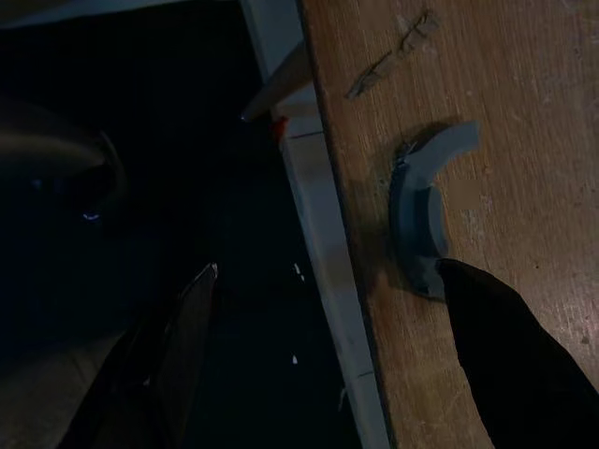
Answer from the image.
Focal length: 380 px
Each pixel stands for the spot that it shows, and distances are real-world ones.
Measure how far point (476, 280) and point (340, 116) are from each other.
about 3.1 inches
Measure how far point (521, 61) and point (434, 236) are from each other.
about 3.4 inches
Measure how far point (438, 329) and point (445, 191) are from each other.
about 2.1 inches
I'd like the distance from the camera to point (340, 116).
about 5.6 inches
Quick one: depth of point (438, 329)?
about 5.8 inches
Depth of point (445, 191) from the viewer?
about 5.9 inches
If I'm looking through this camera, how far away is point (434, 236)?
about 5.4 inches
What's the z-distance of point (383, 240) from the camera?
about 5.7 inches
